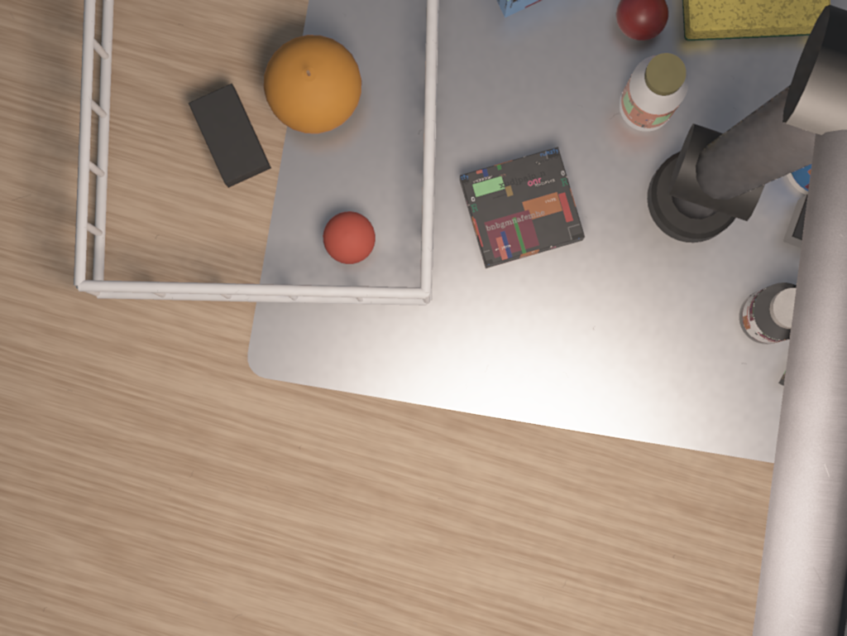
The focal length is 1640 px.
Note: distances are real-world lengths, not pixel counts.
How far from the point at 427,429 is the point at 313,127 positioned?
26.1 cm

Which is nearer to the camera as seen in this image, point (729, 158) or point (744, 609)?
point (729, 158)

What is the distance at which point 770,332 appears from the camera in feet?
4.143

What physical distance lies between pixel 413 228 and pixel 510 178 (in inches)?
3.62

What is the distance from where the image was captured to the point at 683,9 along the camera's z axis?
4.435 ft

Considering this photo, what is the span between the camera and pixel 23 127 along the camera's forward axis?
1.358 metres

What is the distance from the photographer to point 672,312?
4.397 ft

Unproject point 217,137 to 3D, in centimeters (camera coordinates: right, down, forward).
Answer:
(-16.8, -14.7, 132.9)

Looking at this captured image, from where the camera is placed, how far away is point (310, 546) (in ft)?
4.371

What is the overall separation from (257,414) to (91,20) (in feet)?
1.117

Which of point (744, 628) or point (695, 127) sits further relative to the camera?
point (744, 628)

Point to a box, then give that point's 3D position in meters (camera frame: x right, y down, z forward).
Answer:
(522,207), at (0.080, -0.089, 1.320)

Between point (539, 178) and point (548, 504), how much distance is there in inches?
10.42

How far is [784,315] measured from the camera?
123.5cm

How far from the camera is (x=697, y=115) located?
1351mm

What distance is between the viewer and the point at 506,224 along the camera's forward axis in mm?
1319

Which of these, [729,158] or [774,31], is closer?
[729,158]

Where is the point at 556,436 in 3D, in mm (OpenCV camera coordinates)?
(108, 96, 1336)
